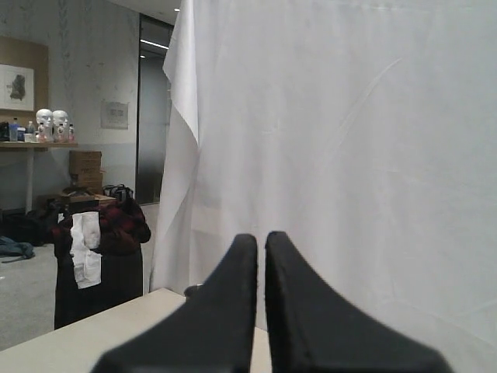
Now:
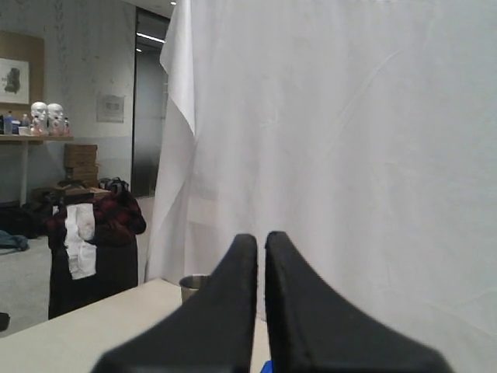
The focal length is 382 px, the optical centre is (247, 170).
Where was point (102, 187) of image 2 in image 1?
[107, 194]
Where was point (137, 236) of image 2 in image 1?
[141, 245]
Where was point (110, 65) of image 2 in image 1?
[114, 72]
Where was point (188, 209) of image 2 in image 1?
[192, 217]
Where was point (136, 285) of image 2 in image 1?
[141, 295]
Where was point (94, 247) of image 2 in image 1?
[99, 256]
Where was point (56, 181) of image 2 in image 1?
[61, 188]
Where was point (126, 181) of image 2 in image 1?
[131, 188]
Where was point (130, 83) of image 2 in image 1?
[134, 89]
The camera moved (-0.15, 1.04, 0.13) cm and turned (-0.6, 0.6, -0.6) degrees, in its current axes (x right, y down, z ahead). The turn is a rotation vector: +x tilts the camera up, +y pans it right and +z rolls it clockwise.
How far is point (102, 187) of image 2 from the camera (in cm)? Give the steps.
Same point in image 1: (107, 194)
Lens distortion: small
Without the rotation = (107, 194) rotated by (0.6, -0.6, 0.6) degrees = (102, 189)
Parallax in y = 189 - 187 = 2 px, too small to triangulate
Depth ~ 470.1 cm
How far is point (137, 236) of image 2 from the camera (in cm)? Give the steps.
Same point in image 1: (141, 245)
Lens distortion: small
Without the rotation = (141, 245) rotated by (0.6, -0.6, 0.6) degrees = (136, 240)
Parallax in y = 240 - 236 = 4 px, too small to triangulate
Depth ~ 129.2 cm
